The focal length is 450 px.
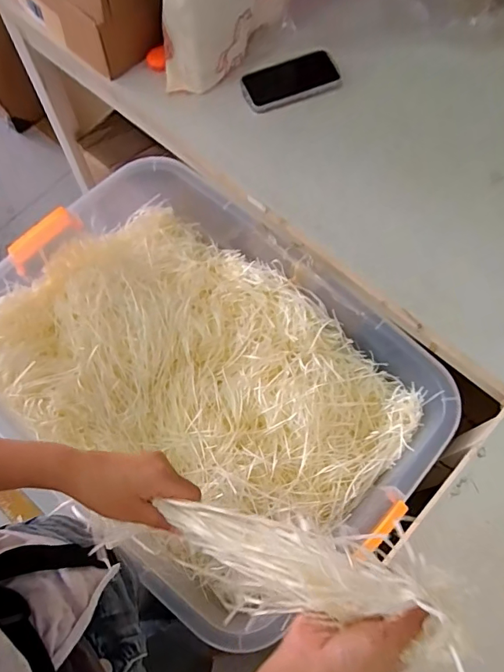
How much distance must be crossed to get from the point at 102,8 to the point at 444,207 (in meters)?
0.580

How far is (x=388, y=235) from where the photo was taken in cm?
71.8

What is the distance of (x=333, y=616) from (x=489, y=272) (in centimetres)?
57.8

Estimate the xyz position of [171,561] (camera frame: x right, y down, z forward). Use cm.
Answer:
(-11.7, 33.1, 59.9)

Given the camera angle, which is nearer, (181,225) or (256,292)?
(256,292)

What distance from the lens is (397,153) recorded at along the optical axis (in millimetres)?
762

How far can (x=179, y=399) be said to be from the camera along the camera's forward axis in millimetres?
711

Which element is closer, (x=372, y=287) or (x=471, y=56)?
(x=372, y=287)

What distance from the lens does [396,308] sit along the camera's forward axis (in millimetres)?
665

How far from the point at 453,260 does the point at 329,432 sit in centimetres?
31.2

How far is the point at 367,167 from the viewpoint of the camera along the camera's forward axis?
2.469ft

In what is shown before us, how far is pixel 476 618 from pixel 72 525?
48.8 centimetres

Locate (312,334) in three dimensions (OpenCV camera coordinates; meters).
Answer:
(0.094, 0.006, 0.727)

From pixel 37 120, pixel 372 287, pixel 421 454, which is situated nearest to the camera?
pixel 421 454

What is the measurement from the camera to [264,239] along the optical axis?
73.4cm

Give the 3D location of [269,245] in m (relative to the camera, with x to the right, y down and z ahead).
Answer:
(0.026, -0.130, 0.733)

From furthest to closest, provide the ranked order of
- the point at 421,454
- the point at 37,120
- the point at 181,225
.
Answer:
the point at 37,120 → the point at 181,225 → the point at 421,454

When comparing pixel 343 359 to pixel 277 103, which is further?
pixel 277 103

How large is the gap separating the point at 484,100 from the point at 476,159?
0.106 meters

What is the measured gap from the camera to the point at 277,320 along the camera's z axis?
751mm

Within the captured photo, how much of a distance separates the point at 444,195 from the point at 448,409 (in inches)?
12.98

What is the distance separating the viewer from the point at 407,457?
0.632 metres

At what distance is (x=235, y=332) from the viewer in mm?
748
